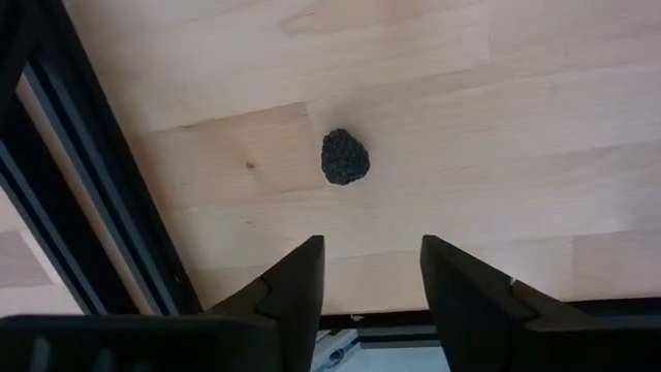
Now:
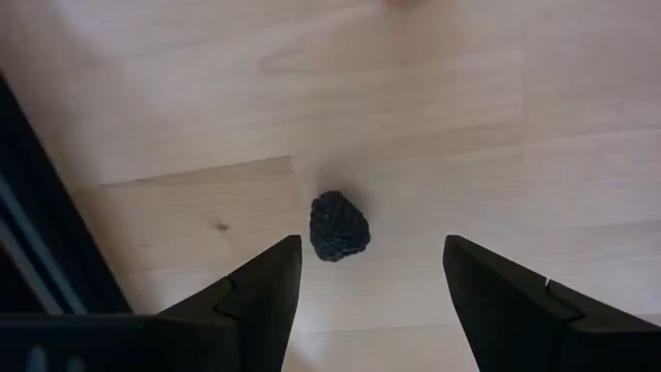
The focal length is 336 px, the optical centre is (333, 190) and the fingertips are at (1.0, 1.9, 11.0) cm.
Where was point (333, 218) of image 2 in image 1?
[339, 148]
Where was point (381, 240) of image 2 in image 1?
[379, 170]
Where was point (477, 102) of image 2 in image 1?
[456, 51]
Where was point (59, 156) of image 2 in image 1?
[119, 109]
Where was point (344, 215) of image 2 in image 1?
[348, 146]
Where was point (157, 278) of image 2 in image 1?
[195, 214]
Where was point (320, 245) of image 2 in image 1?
[329, 169]
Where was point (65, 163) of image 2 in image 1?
[124, 113]
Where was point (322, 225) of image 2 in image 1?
[331, 154]
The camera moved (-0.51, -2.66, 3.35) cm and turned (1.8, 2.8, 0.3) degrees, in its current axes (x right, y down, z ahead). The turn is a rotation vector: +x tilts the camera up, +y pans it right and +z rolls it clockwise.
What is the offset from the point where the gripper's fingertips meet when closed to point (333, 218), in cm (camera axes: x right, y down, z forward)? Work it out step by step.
Match in image 1: (339, 148)
Lens distortion: small
Corrected for the turn = (339, 148) rotated by (-1.8, -2.8, -0.3) degrees = (322, 159)
Shift in y = 159 - 218 = -59 px
Pixels from centre = 159 - 190 = -31 px
Depth = (focal length * move down - pixels from centre * move ahead) / shift = (336 * (-2.66) - (-31) * 3.35) / (-59) = (-893.76 - (-103.85)) / (-59) = -789.91 / (-59) = 13.4 cm
Right of the camera = (x - centre x) * depth / focal length = (333 - 333) * 13.4 / 336 = 0.0 cm
Down from the camera = (y - centre y) * depth / focal length = (218 - 190) * 13.4 / 336 = 1.1 cm
From the fingertips = (right, down, depth) - fingertips = (0.0, 1.1, 13.4) - (1.0, 1.9, 11.0) = (-1.0, -0.8, 2.4) cm
Would the fingertips close on that exact spot? no
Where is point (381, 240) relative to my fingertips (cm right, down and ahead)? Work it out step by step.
Match in image 1: (379, 170)
Lens distortion: small
Corrected for the turn = (379, 170) rotated by (-1.8, -2.8, -0.3) degrees = (362, 180)
Shift in y = 180 - 240 = -60 px
Pixels from centre = 180 - 190 = -10 px
Depth = (focal length * move down - pixels from centre * move ahead) / shift = (336 * (-2.66) - (-10) * 3.35) / (-60) = (-893.76 - (-33.5)) / (-60) = -860.26 / (-60) = 14.3 cm
Right of the camera = (x - centre x) * depth / focal length = (381 - 333) * 14.3 / 336 = 2.0 cm
Down from the camera = (y - centre y) * depth / focal length = (240 - 190) * 14.3 / 336 = 2.1 cm
From the fingertips = (right, down, depth) - fingertips = (2.0, 2.1, 14.3) - (1.0, 1.9, 11.0) = (1.0, 0.2, 3.3) cm
Would the fingertips close on that exact spot? no
